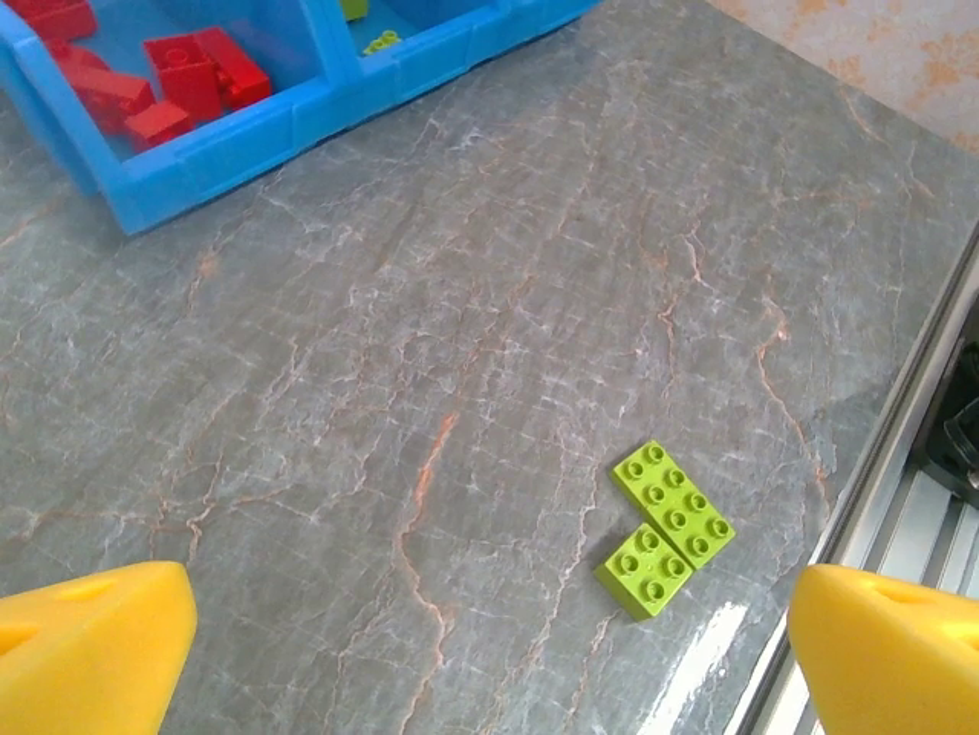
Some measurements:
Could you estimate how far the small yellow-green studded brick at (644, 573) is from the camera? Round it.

Its depth is about 0.28 metres.

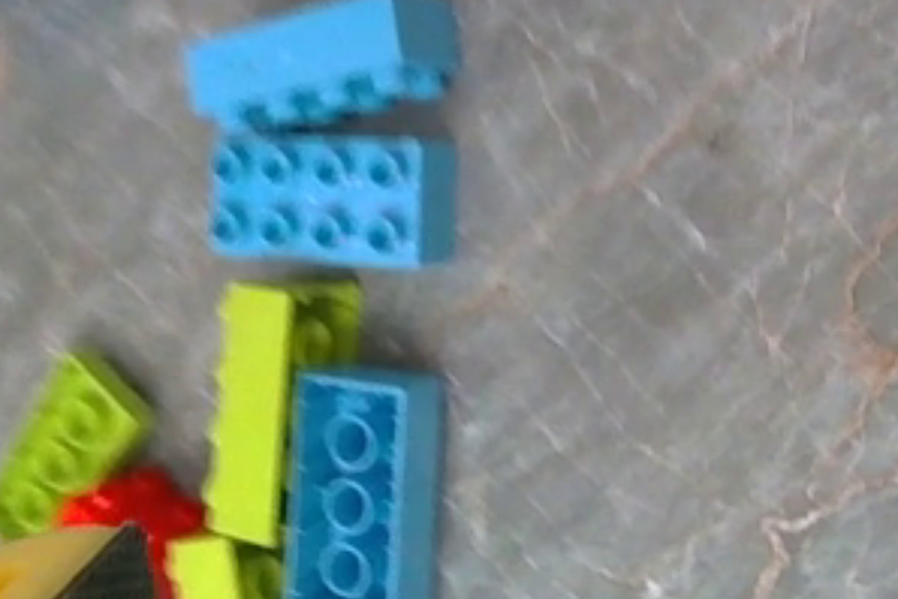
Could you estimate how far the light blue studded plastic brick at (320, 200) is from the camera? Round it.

Its depth is about 0.30 metres.

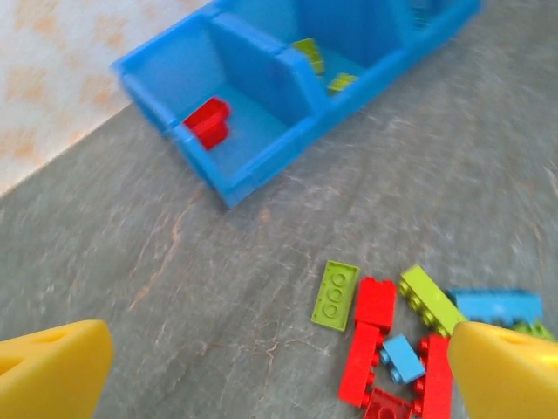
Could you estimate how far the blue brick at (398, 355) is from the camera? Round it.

Its depth is about 0.28 metres.

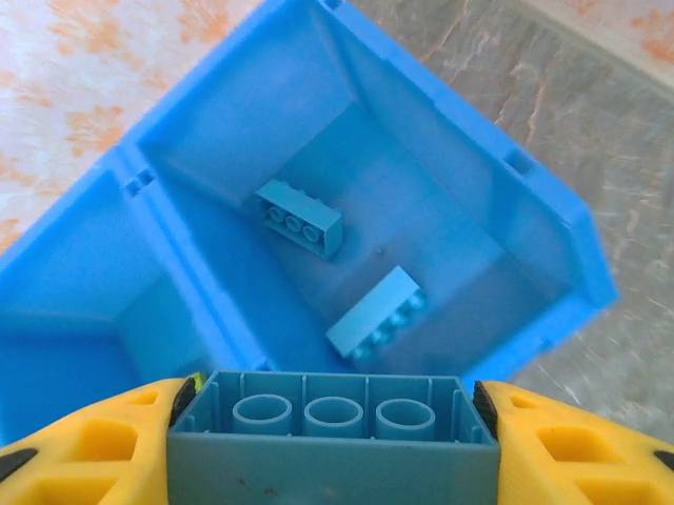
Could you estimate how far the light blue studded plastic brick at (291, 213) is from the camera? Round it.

Its depth is about 0.28 metres.

